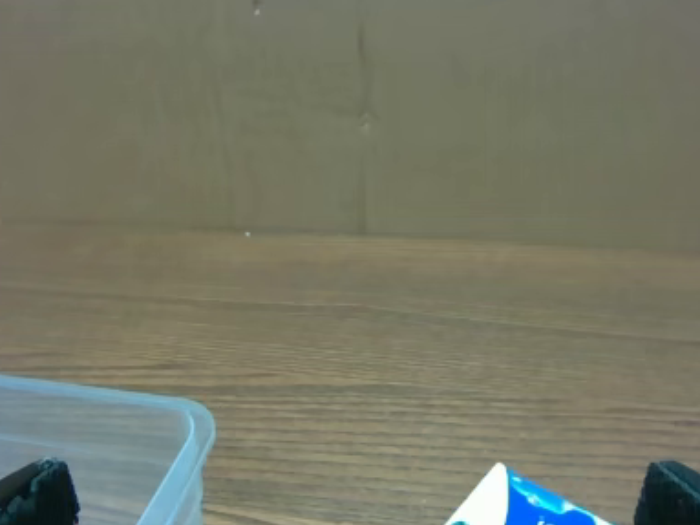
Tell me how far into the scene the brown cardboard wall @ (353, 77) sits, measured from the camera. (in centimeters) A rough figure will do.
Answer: 58cm or so.
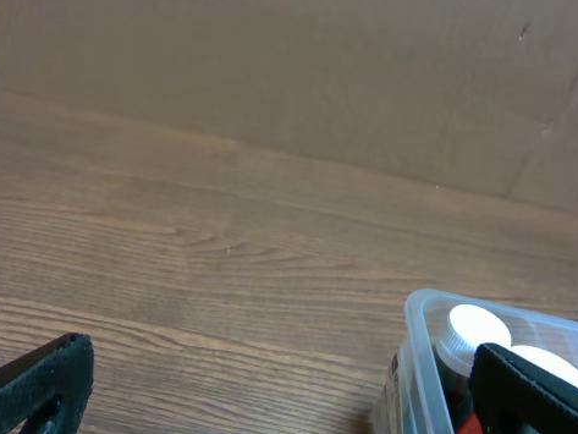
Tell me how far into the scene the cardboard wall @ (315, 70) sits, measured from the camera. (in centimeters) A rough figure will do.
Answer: 54cm or so.
